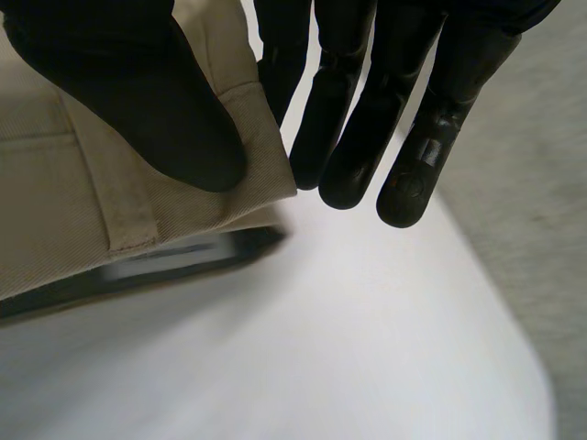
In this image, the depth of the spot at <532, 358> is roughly 57 cm.
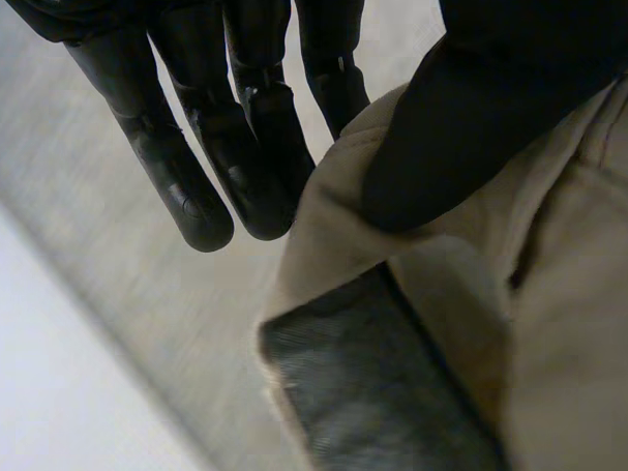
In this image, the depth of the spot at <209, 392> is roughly 61 cm.
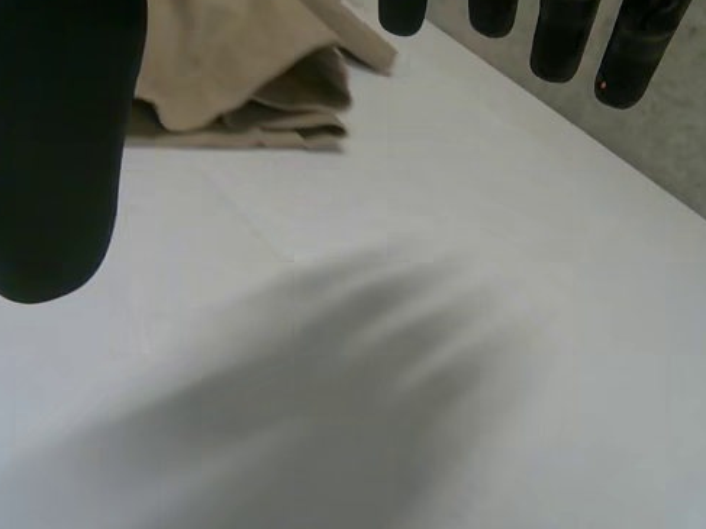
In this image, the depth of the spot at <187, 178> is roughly 40 cm.
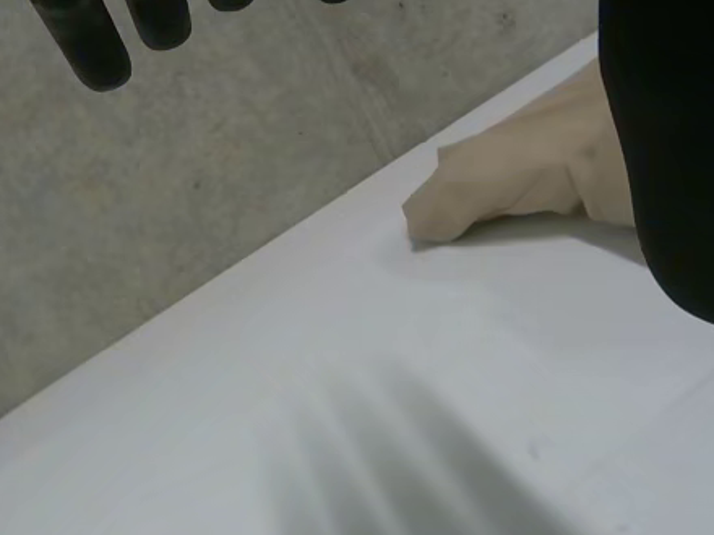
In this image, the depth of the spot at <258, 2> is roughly 67 cm.
